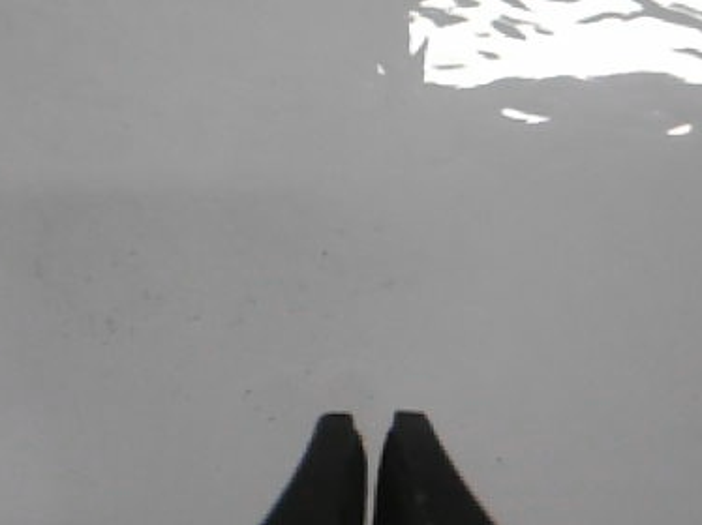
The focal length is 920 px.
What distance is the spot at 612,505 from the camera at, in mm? 171 mm
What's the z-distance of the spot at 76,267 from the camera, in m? 0.179 m
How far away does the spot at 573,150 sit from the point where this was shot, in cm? 17.9 cm
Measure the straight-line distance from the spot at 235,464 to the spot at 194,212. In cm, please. 4.8 cm
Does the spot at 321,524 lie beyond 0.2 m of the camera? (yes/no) no
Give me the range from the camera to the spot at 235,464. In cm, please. 17.6 cm
